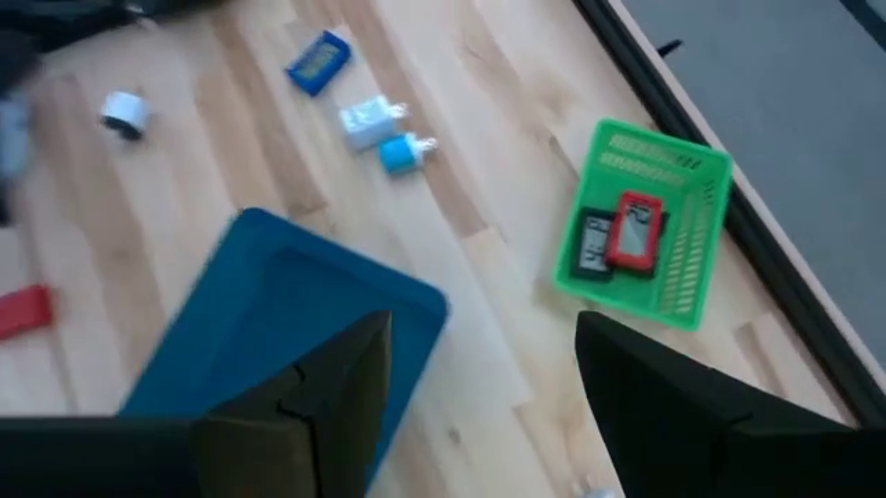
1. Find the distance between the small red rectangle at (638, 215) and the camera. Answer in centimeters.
37.9 centimeters.
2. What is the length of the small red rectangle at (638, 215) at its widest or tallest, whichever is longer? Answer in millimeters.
65 millimeters.
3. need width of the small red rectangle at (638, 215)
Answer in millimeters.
39 millimeters.
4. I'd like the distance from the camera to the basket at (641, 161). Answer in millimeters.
400 millimeters.
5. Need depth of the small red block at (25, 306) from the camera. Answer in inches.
15.6 inches.
